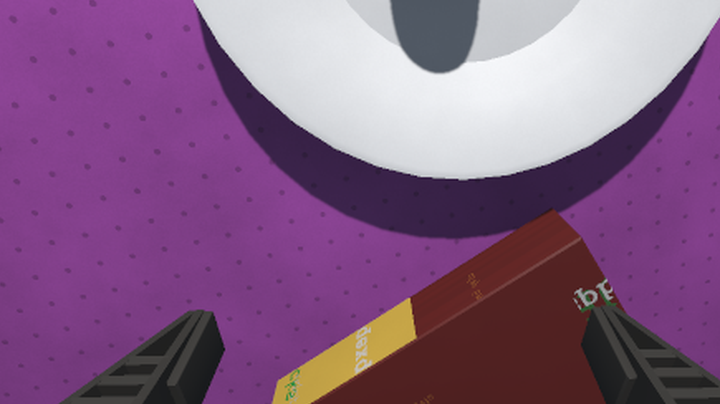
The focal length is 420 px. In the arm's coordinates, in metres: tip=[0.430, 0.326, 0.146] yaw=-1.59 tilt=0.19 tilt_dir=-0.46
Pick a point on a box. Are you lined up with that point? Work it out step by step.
Box: at (464, 378)
Spot straight below the gripper: (390, 215)
Gap right in the picture: about 0.028 m
Gap up in the picture: about -0.062 m
Picture right, in the arm's axes = (cos(yaw), sin(yaw)) = (cos(-1.59), sin(-1.59)) = (-0.019, -1.000)
Picture up, in the arm's axes = (-sin(yaw), cos(yaw)) = (1.000, -0.019)
Move = gap right * picture right + gap up * picture up = 0.028 * (-0.019, -1.000) + (-0.062) * (1.000, -0.019) = (-0.063, -0.027) m
New position = tip + move = (0.430, 0.326) + (-0.063, -0.027) = (0.367, 0.299) m
Distance to move = sqrt((-0.063)^2 + (-0.027)^2) = 0.069 m
Lined up (within 0.02 m)? 0.069 >= 0.02, so no
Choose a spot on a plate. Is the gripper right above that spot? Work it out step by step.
Plate: at (490, 28)
Spot straight below the gripper: (390, 215)
Gap right in the picture: about 0.037 m
Gap up in the picture: about 0.075 m
Picture right, in the arm's axes = (cos(yaw), sin(yaw)) = (cos(-1.59), sin(-1.59)) = (-0.019, -1.000)
Picture up, in the arm's axes = (-sin(yaw), cos(yaw)) = (1.000, -0.019)
Move = gap right * picture right + gap up * picture up = 0.037 * (-0.019, -1.000) + 0.075 * (1.000, -0.019) = (0.074, -0.038) m
New position = tip + move = (0.430, 0.326) + (0.074, -0.038) = (0.504, 0.288) m
Distance to move = sqrt(0.074^2 + (-0.038)^2) = 0.083 m
Lined up (within 0.02 m)? 0.083 >= 0.02, so no
